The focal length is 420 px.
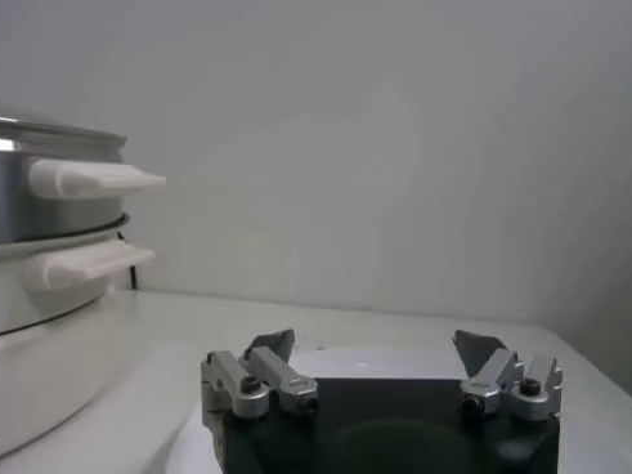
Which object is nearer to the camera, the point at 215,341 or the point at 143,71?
the point at 215,341

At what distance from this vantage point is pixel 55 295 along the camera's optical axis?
310 mm

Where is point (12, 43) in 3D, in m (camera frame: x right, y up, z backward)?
(-0.429, 0.275, -0.640)

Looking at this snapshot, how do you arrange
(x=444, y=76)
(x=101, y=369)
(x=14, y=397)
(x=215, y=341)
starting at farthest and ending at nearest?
(x=444, y=76) → (x=215, y=341) → (x=101, y=369) → (x=14, y=397)

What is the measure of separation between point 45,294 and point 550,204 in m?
0.596

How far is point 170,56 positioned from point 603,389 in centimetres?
69.4

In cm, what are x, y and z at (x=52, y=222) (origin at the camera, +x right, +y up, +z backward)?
(-17.5, 1.0, -29.7)

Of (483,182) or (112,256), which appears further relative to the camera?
(483,182)

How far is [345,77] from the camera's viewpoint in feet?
1.914

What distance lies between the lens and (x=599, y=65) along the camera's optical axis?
536 mm

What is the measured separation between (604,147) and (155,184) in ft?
1.900

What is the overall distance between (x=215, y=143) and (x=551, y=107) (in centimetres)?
47.7

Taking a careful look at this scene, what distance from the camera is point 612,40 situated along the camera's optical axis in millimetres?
528

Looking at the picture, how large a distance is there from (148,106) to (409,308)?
48.4 centimetres

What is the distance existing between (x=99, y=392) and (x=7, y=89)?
50.7cm

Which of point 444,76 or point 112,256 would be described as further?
point 444,76

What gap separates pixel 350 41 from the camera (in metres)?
0.575

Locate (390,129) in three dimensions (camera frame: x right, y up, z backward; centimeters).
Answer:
(10.6, 15.1, -58.7)

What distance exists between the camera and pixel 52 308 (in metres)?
0.310

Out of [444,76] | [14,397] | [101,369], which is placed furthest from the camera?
[444,76]

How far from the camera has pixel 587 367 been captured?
48.4cm

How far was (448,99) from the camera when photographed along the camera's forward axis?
1.864 ft

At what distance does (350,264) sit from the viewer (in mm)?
628
